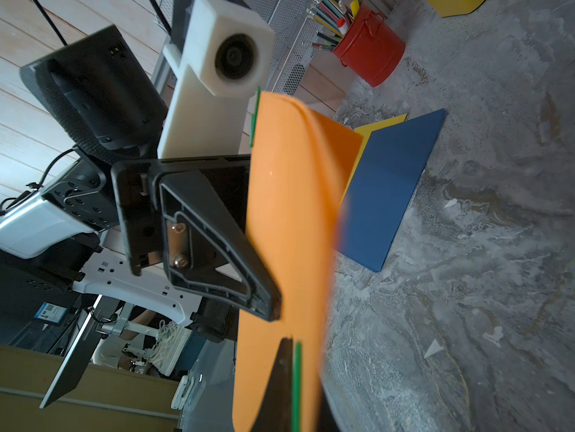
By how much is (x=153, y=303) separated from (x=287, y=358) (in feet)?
1.41

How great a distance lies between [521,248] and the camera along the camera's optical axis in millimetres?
176

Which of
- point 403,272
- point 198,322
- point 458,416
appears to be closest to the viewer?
point 458,416

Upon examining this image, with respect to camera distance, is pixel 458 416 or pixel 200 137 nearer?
pixel 200 137

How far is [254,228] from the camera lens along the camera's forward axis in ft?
0.33

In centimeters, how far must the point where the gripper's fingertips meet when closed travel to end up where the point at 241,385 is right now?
5.4

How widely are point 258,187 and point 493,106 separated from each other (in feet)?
0.93

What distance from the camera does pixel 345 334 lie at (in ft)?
1.00

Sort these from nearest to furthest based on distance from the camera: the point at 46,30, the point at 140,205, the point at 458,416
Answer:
the point at 140,205
the point at 458,416
the point at 46,30

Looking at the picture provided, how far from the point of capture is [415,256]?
0.840ft

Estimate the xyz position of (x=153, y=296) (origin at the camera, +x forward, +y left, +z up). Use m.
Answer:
(0.424, 0.230, -0.128)

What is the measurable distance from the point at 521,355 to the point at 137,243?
0.24m

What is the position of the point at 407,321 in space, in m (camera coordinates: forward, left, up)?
(0.236, -0.119, -0.097)

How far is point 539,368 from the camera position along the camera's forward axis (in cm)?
14.5

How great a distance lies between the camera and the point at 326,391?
0.30 meters

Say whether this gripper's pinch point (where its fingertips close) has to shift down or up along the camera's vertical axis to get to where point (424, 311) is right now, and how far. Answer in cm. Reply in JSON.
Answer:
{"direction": "down", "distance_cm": 3.5}

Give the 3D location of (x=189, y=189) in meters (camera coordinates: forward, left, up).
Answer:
(0.109, 0.044, 0.011)

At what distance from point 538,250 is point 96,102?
312mm

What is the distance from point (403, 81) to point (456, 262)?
0.33 meters

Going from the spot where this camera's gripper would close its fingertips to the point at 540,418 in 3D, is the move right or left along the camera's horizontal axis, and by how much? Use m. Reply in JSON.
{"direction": "right", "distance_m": 0.145}

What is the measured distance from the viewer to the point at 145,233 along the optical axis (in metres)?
0.13

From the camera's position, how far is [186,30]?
0.359ft

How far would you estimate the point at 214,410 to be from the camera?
1.953ft

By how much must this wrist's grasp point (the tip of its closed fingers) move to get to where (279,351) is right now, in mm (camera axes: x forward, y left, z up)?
(-11, 7, 6)

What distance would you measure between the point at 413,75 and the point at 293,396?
0.47 meters

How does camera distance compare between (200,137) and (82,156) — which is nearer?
(200,137)

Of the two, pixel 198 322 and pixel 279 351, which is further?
pixel 198 322
